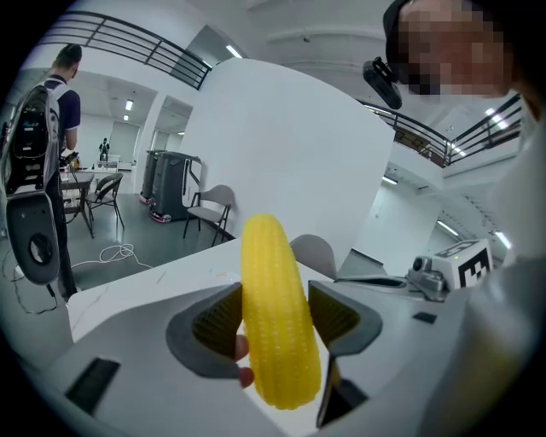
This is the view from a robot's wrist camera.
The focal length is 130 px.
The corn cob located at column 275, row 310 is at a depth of seven centimetres.
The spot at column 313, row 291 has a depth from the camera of eight centimetres.
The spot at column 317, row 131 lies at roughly one hundred twenty-two centimetres from the camera.
